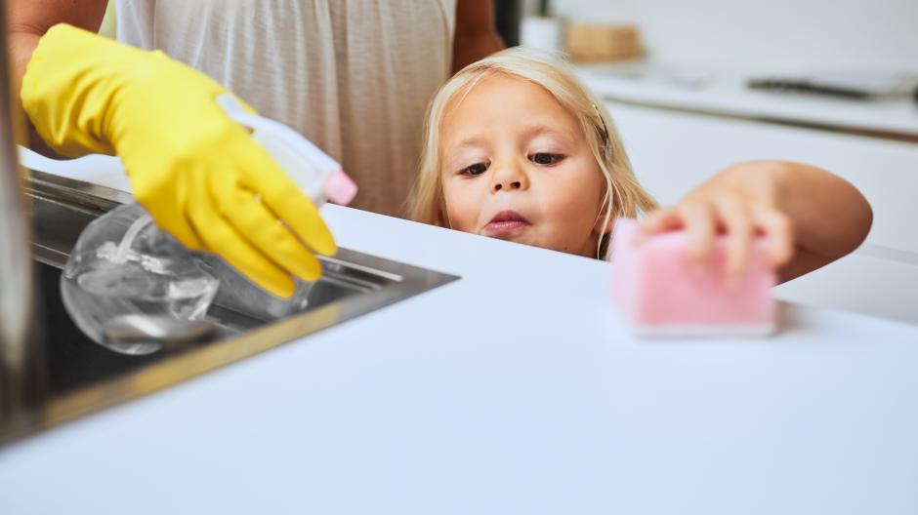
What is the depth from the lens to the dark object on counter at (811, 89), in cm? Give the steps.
Edge pixels: (747, 81), (875, 93)
True span across the view: about 34.2 cm
Apparent span = sqrt((875 - 747)^2 + (93 - 81)^2) = 129 px
Focal length: about 830 px
Distance = focal length * true span / apparent span = 830 * 34.2 / 129 = 220.0 cm
